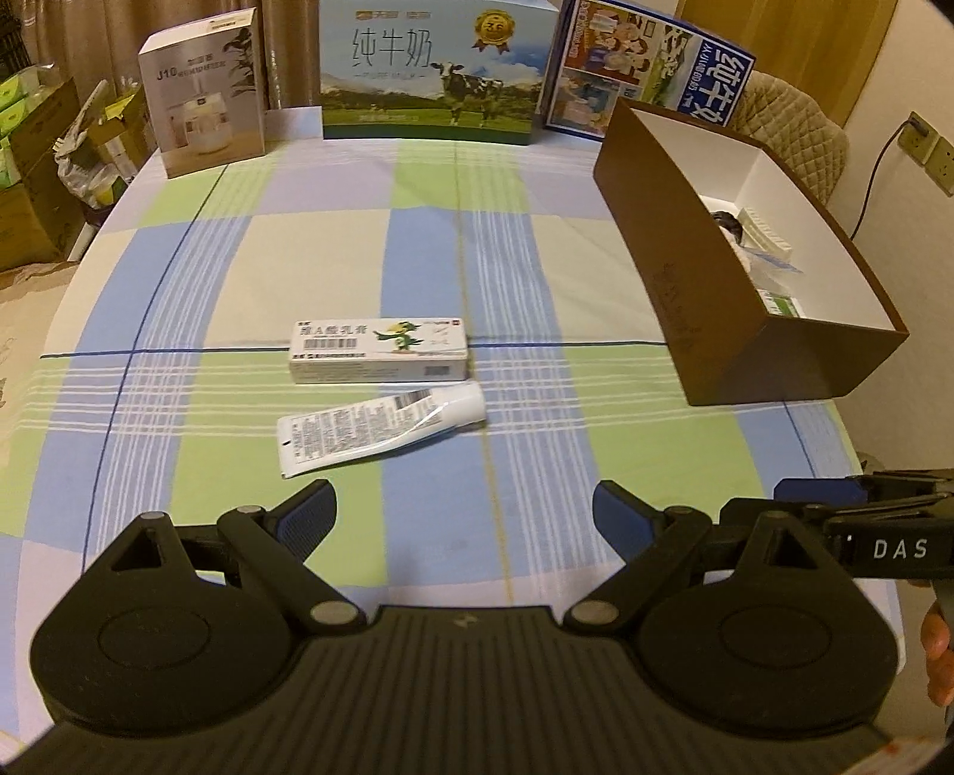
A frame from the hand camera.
Input: how far between the white ointment carton at (x=379, y=349) and the white appliance box at (x=203, y=102)
Reply in plain English.
Output: That's roughly 38.1 cm.
Input: Am I right that the white ointment carton is wider than 3 cm? Return a boolean.
Output: True
Input: What's the real length of the white tube, longest dimension? Reply in plain English.
Output: I'd put the white tube at 14.2 cm.
Input: distance between the white tube at (x=382, y=427) and the padded chair at (x=793, y=132)? Reply in plain English.
Output: They're about 87.7 cm apart.
